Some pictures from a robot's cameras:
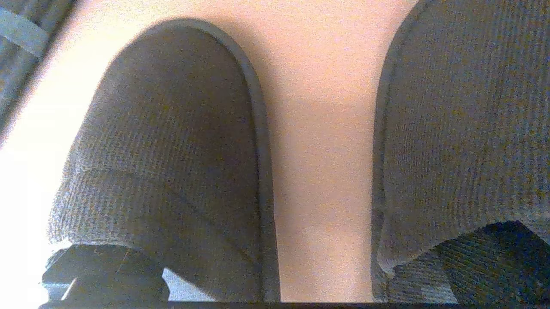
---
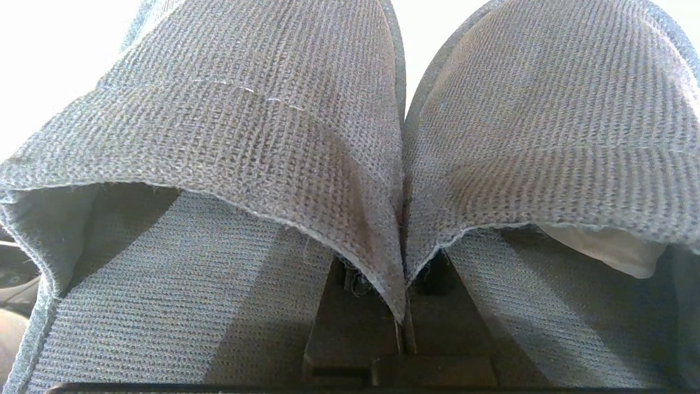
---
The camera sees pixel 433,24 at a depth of 15 inches.
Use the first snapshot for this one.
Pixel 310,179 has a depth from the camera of 6 inches.
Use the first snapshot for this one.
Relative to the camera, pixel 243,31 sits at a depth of 6 inches.
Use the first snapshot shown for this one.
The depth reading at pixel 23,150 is 7 inches.
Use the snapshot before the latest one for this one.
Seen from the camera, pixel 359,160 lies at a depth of 5 inches.
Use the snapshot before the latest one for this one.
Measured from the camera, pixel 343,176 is 5 inches away.
